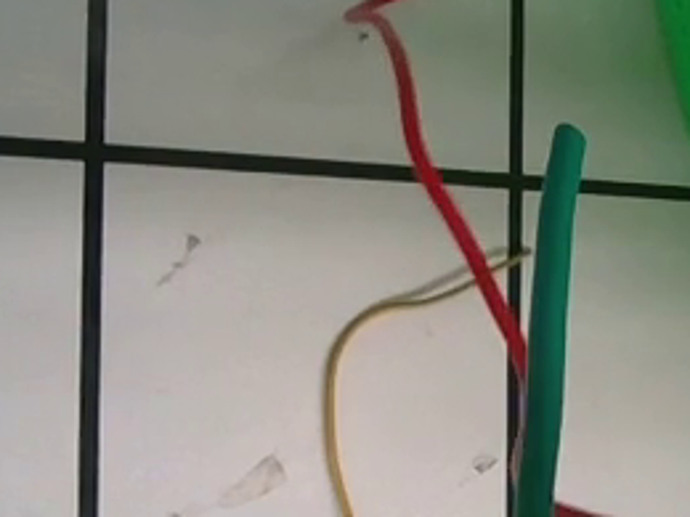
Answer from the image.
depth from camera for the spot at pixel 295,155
0.242 m

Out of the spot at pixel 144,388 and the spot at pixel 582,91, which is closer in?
the spot at pixel 144,388

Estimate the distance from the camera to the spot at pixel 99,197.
0.227 m

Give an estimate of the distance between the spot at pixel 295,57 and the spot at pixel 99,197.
0.053 m

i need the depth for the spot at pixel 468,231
0.254 m

